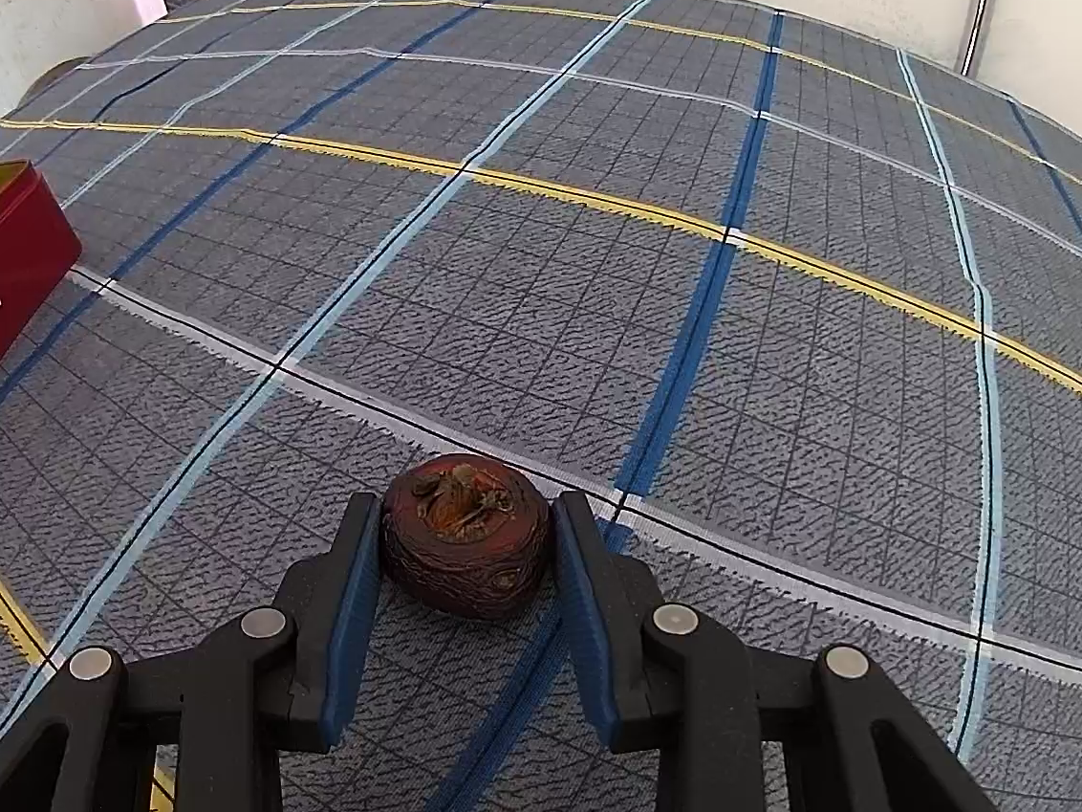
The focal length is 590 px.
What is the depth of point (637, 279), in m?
0.176
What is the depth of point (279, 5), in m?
0.456
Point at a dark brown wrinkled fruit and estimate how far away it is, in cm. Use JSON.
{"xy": [462, 523], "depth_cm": 10.8}
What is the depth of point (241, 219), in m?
0.220
